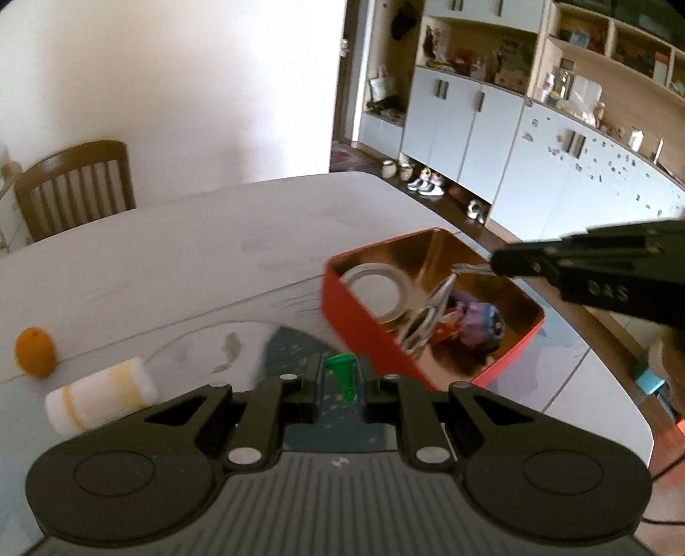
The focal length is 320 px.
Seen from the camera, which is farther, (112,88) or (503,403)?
(112,88)

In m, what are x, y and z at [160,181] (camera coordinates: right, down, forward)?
(-0.660, -0.385, 1.010)

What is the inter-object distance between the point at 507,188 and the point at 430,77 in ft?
3.417

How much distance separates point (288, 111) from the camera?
3.698 ft

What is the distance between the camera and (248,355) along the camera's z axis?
299 mm

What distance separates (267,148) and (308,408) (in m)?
1.270

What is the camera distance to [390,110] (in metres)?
2.608

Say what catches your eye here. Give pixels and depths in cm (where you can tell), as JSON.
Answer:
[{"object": "orange", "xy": [37, 352]}, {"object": "table", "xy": [171, 257], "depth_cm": 39.3}, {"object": "dark speckled mat", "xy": [291, 351], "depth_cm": 30.9}]

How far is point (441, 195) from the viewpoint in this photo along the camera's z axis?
2390 mm

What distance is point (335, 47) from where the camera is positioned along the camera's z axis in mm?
1022

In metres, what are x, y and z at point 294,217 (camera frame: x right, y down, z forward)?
(-0.071, -0.108, 0.496)

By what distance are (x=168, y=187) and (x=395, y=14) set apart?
2.695 meters

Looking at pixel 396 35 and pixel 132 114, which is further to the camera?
pixel 396 35

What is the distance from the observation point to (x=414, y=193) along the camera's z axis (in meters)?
2.377

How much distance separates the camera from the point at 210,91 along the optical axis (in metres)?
0.911

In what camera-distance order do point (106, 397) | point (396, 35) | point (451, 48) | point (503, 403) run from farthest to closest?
point (396, 35) → point (451, 48) → point (106, 397) → point (503, 403)

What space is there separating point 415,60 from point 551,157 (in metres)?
1.323

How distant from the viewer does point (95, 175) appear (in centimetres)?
80.0
